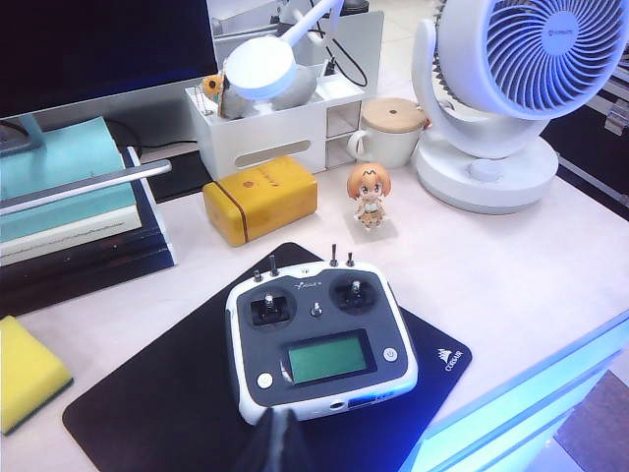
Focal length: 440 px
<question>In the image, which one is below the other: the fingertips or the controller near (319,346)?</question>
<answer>The fingertips appear below the controller near (319,346) in the image.</answer>
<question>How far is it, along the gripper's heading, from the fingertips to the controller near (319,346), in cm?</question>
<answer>Roughly 25.3 centimeters ahead of the tips.</answer>
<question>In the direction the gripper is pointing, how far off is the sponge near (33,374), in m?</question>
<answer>It's 0.238 meters.</answer>
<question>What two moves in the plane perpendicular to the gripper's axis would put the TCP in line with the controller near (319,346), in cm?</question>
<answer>It's 0.4 centimeters to the right and 21.5 centimeters down.</answer>
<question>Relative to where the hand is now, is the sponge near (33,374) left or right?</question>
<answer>Left.</answer>
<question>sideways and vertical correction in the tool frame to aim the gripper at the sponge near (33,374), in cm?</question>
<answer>The in-plane displacement from the gripper axis to the sponge near (33,374) amounts to 26.4 centimeters to the left and 23.6 centimeters down.</answer>
